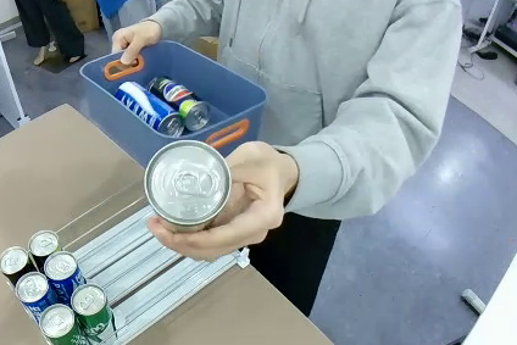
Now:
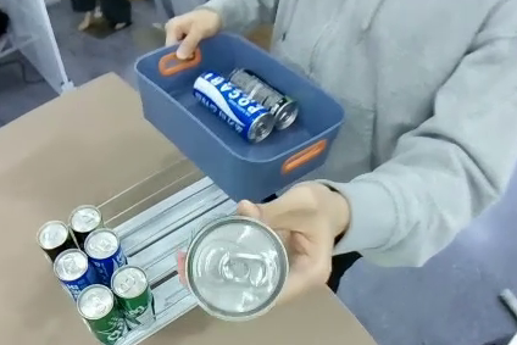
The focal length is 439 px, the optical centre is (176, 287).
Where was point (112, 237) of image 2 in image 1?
[70, 258]
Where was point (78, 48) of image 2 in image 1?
[34, 82]
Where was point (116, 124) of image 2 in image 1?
[71, 154]
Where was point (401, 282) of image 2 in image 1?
[362, 291]
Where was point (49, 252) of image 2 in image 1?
[10, 277]
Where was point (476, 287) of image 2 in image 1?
[437, 289]
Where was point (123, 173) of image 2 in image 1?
[80, 200]
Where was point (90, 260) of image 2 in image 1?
[51, 282]
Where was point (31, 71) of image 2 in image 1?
out of view
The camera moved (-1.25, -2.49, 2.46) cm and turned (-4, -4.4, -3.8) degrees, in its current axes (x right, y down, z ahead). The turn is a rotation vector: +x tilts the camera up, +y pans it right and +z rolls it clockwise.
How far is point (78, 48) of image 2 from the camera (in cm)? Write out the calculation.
Match in image 1: (34, 82)
Lens distortion: too large to triangulate
Estimated depth ≈ 246.9 cm
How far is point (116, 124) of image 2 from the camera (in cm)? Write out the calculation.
Match in image 1: (71, 154)
Lens distortion: too large to triangulate
Estimated depth ≈ 93.2 cm
